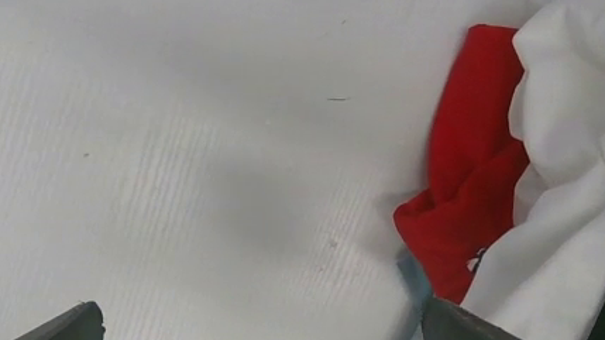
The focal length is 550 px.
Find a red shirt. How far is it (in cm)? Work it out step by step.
Position in the image: (468, 172)
Edges: (427, 143), (518, 179)
Span in pixels = √((518 - 427)² + (179 - 143)²) = 98 px
Actual span ≈ 5.7 cm
Distance = focal length × actual span / span in pixels = 550 × 5.7 / 98 = 32.0 cm
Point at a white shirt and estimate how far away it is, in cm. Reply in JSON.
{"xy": [583, 116], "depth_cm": 25.7}
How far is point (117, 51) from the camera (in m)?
0.336
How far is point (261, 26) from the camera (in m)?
0.336
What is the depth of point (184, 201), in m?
0.350
